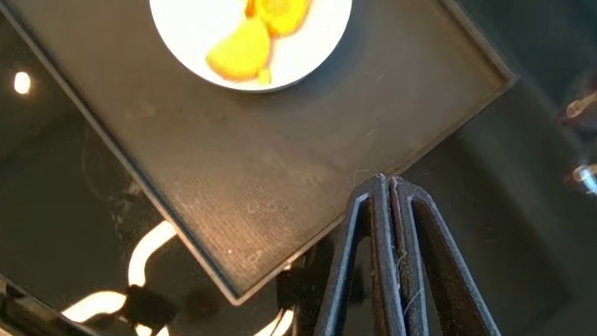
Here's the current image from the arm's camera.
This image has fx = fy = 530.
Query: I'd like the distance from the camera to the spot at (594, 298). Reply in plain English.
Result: It's about 0.352 m away.
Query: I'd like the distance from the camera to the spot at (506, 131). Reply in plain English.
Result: It's about 0.373 m away.
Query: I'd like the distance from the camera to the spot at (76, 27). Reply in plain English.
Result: It's about 0.387 m away.
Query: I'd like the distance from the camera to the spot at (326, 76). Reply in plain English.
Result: It's about 0.373 m away.
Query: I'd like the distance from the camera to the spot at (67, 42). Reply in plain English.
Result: It's about 0.385 m away.
